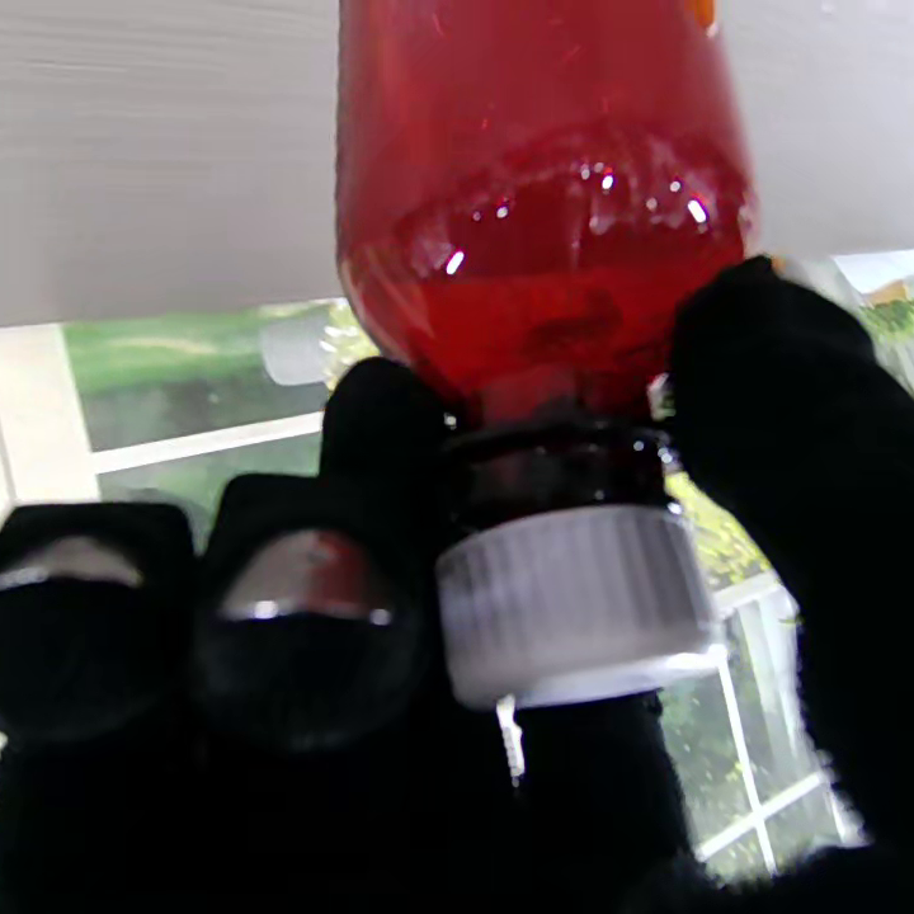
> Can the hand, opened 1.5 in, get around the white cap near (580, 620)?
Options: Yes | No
Yes
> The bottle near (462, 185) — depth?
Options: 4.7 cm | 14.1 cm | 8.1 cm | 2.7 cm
8.1 cm
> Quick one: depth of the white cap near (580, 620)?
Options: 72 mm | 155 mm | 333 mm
72 mm
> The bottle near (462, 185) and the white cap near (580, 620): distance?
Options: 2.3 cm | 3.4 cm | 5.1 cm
5.1 cm
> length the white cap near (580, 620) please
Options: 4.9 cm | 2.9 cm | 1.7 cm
2.9 cm
